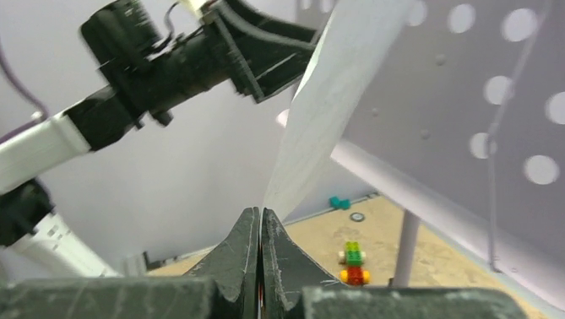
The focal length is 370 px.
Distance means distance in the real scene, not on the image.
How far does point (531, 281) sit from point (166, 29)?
705mm

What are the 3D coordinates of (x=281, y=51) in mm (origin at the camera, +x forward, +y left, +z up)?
(354, 2, 103)

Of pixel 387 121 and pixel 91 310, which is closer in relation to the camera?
pixel 91 310

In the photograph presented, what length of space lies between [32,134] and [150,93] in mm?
167

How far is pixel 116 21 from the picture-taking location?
350mm

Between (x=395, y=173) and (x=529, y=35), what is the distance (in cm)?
16.0

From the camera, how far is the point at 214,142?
0.872 meters

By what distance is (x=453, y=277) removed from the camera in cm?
82.9

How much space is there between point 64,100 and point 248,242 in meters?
0.742

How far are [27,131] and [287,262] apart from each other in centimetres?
46.0

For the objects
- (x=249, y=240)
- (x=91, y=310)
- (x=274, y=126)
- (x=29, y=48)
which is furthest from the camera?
(x=274, y=126)

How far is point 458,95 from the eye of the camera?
0.290m

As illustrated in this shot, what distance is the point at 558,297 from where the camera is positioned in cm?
22.9

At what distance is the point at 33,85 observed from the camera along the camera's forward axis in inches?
26.02

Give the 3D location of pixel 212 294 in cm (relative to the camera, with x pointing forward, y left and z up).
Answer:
(3.5, 0.7, -1.3)

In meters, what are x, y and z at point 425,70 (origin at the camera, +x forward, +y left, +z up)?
(0.312, -0.118, 0.074)

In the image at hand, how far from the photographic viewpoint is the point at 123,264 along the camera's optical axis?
87.7 centimetres

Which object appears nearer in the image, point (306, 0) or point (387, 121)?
point (387, 121)

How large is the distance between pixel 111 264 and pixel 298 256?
927mm

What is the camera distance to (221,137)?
2.877ft

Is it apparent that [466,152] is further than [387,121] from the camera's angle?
No

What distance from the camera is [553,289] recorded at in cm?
23.3

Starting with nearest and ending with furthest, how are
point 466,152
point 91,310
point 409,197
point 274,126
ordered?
point 91,310 → point 466,152 → point 409,197 → point 274,126
